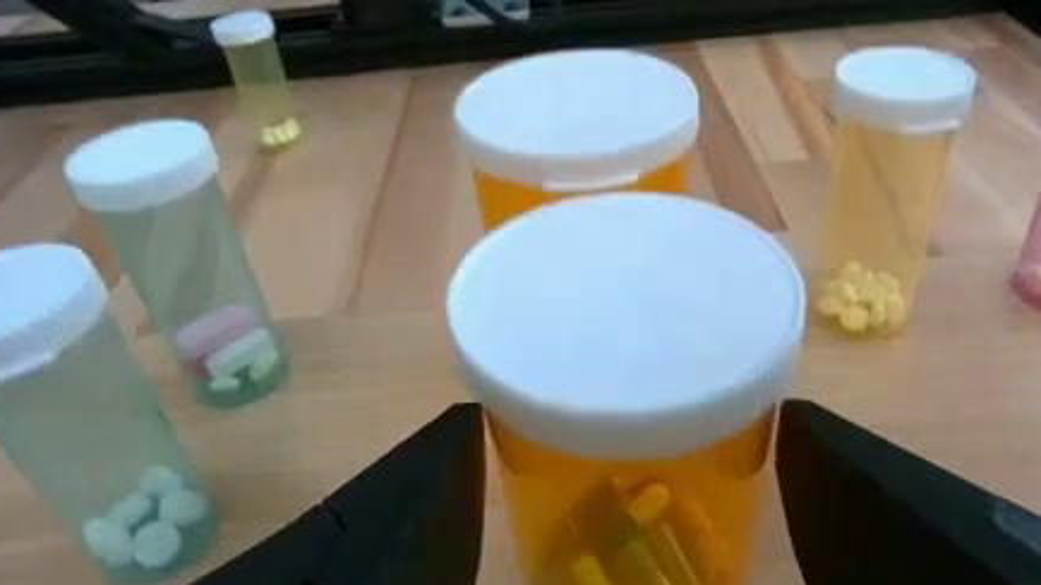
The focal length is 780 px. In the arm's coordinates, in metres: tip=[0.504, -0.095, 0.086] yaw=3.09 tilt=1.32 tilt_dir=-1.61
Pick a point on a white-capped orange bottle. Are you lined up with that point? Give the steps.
White-capped orange bottle: at (624, 497)
Spot straight below the gripper: (648, 442)
Error right in the picture: about -0.003 m
Error up in the picture: about -0.014 m
Picture right, in the arm's axes = (cos(yaw), sin(yaw)) = (cos(3.09), sin(3.09)) = (-0.999, 0.052)
Picture up, in the arm's axes = (-sin(yaw), cos(yaw)) = (-0.052, -0.999)
Move = error right * picture right + error up * picture up = -0.003 * (-0.999, 0.052) + (-0.014) * (-0.052, -0.999) = (0.004, 0.014) m
Target = tip + move = (0.504, -0.095) + (0.004, 0.014) = (0.508, -0.081) m
Distance to move = sqrt(0.004^2 + 0.014^2) = 0.015 m
Lined up (within 0.02 m)? 0.015 < 0.02, so yes
